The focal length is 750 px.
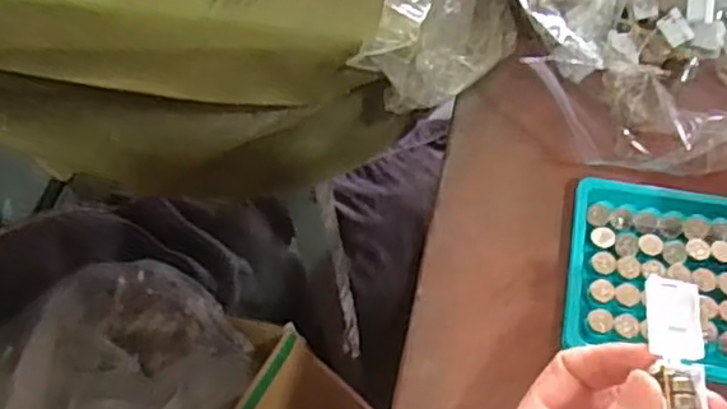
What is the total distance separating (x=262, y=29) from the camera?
41.9cm

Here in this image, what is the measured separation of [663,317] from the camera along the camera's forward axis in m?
0.257

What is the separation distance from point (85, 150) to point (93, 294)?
16.1 cm

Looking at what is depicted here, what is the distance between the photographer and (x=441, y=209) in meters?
0.387

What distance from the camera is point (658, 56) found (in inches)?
15.94

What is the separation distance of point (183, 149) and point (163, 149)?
0.019 m

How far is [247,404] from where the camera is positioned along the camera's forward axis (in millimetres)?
573

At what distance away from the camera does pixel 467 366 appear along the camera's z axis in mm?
342

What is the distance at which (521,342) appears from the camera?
0.347 metres

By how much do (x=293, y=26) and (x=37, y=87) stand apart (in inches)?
8.32

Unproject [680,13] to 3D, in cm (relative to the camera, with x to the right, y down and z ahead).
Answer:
(17.2, -10.3, 39.4)

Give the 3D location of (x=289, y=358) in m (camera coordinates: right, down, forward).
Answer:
(-0.057, 0.122, 0.592)

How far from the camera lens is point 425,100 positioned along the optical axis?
1.395ft

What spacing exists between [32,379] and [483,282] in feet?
1.250

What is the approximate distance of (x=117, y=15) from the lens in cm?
42.0

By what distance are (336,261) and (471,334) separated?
13.70 inches

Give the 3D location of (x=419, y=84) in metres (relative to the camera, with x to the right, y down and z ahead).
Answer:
(0.033, -0.068, 0.423)

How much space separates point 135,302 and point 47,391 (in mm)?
133
